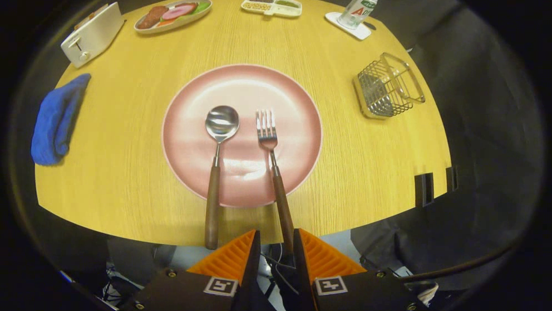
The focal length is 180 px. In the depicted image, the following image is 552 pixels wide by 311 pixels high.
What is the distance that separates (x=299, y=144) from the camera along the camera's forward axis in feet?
0.80

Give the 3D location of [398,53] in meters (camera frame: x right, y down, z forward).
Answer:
(0.425, -0.417, 0.429)

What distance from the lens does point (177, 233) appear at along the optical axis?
190 millimetres

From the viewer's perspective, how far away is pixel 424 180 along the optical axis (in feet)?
0.95

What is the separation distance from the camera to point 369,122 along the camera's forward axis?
29.8 cm

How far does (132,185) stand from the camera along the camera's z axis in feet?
0.62

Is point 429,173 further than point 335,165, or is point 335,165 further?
point 429,173

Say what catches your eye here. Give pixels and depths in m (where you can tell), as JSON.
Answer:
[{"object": "blue cloth", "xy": [57, 119]}, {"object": "table", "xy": [131, 176], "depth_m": 0.191}, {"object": "coaster", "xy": [346, 27]}, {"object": "wire holder", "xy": [388, 86]}, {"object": "plate", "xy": [242, 92], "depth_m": 0.245}, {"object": "bottle", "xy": [359, 9]}]

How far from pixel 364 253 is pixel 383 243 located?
7.71 inches

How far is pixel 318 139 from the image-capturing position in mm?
234

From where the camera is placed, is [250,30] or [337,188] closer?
[337,188]

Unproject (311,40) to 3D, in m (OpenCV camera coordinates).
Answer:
(0.077, -0.297, 0.327)

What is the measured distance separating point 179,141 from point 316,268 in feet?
0.70

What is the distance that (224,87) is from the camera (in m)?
0.24

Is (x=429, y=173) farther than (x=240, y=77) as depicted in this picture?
Yes

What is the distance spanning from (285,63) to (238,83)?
10.8 cm

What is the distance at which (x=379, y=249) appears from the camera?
1046 mm

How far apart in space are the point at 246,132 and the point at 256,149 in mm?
29
